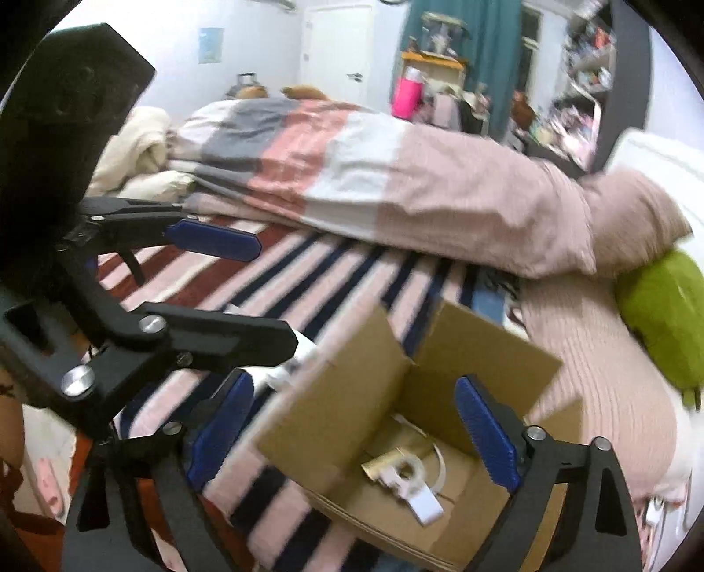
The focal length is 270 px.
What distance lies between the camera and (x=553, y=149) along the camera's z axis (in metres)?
0.91

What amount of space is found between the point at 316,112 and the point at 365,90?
2539 mm

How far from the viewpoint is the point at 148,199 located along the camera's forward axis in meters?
0.54

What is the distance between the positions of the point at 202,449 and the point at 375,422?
0.630 feet

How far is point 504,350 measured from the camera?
198 mm

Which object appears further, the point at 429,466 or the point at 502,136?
the point at 502,136

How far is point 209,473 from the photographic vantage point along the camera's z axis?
0.07 meters

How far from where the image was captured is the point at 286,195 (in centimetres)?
54.8

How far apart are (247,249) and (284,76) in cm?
341.8

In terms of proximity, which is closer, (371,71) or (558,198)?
(558,198)

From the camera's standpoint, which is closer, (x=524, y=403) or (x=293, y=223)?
(x=524, y=403)

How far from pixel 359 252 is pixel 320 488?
1.502 ft

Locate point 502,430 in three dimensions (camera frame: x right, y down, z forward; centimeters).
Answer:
(4.9, 4.3, 7.1)

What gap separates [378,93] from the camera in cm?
229.9

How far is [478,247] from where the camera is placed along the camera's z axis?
45.2 centimetres

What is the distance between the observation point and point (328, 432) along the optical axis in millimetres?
173

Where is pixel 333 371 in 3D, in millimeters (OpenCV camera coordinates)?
(-11, 47, 175)

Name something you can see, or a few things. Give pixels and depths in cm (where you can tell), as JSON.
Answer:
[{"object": "white cable", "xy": [442, 473]}, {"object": "rolled striped duvet", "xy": [374, 176], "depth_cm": 49.9}, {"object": "white dispenser", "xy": [407, 473], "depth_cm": 24.4}, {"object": "open cardboard box", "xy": [458, 352], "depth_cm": 22.0}, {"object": "gold strip", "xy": [383, 462], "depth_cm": 24.3}, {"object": "striped bedspread", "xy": [307, 281], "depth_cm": 47.2}]
